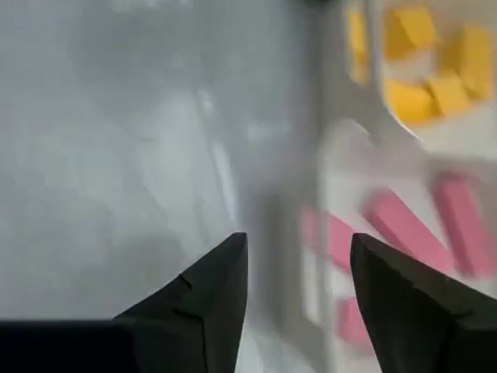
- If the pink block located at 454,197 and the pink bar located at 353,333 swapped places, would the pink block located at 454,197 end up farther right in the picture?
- no
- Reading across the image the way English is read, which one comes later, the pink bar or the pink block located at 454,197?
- the pink block
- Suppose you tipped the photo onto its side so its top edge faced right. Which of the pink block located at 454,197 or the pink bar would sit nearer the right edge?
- the pink block
